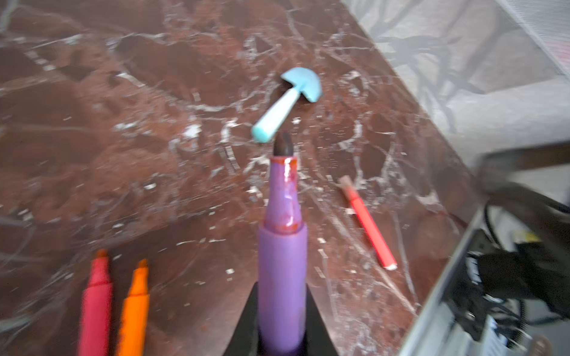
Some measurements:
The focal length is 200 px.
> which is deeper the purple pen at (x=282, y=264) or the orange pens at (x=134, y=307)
The orange pens.
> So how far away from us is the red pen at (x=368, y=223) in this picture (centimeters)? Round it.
Somewhere near 29 cm.
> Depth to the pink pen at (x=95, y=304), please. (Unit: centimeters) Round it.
The depth is 15 cm.
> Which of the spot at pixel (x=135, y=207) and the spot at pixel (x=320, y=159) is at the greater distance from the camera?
I think the spot at pixel (x=320, y=159).
